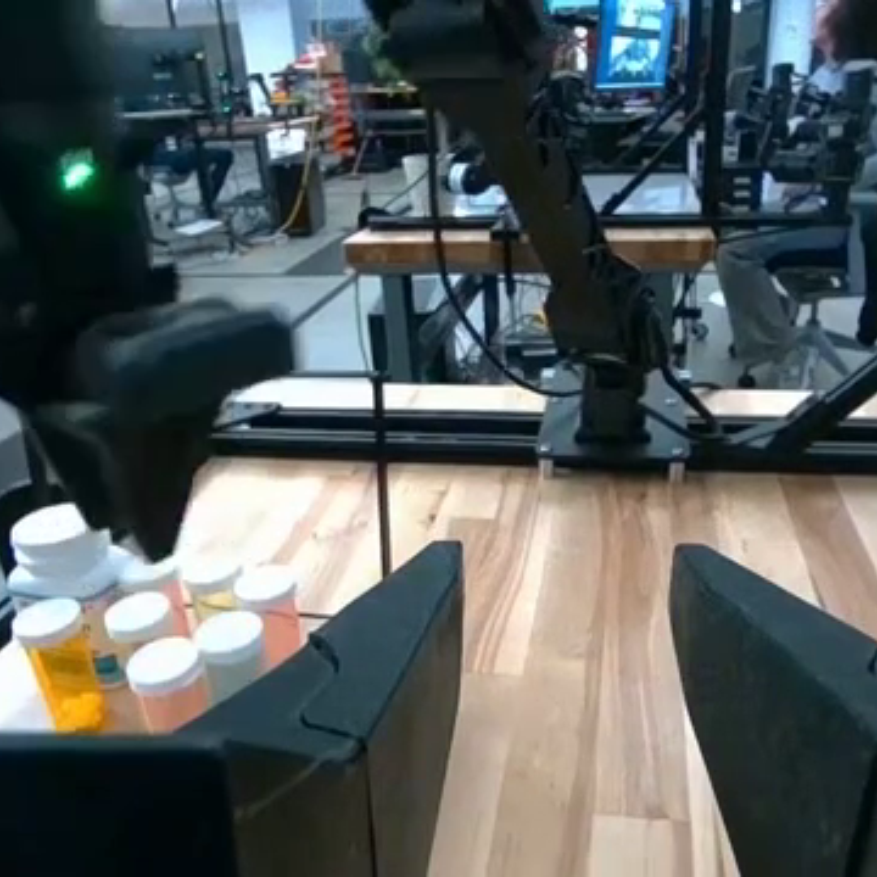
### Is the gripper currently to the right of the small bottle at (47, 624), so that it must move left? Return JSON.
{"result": true}

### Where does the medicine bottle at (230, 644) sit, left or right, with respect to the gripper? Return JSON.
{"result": "left"}

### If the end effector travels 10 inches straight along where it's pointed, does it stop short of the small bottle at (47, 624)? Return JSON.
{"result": false}

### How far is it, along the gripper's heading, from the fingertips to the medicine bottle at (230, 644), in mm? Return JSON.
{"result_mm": 179}

